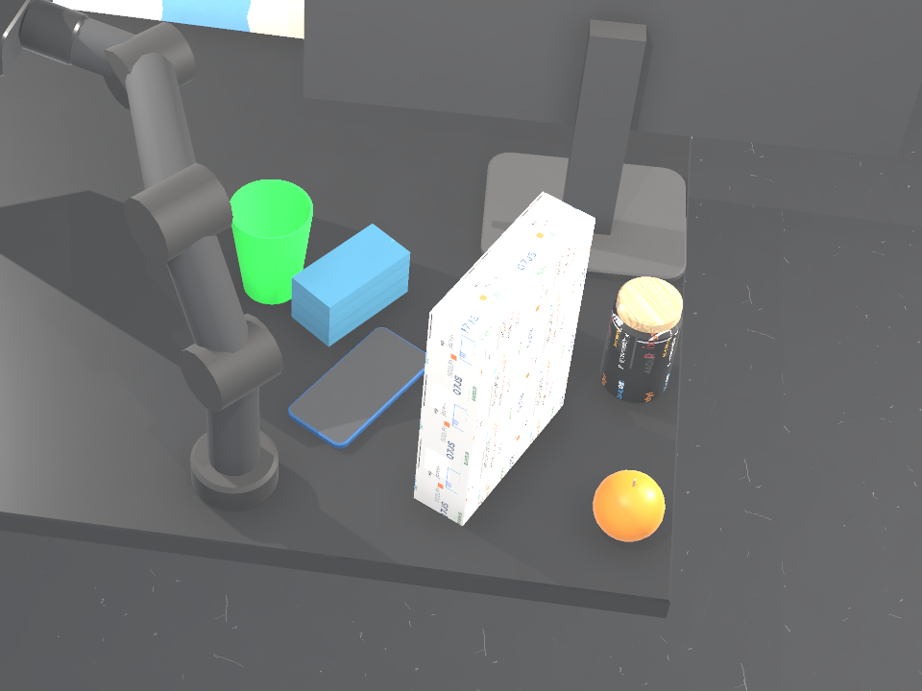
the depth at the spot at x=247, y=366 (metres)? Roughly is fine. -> Close to 1.7 m.
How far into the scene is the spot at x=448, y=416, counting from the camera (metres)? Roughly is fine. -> The spot at x=448, y=416 sits about 1.7 m away.
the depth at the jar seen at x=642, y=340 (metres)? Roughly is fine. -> 1.8 m from the camera.
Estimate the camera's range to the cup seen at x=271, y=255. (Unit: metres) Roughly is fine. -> About 1.9 m from the camera.
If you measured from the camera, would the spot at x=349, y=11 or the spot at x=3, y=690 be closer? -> That's the spot at x=349, y=11.
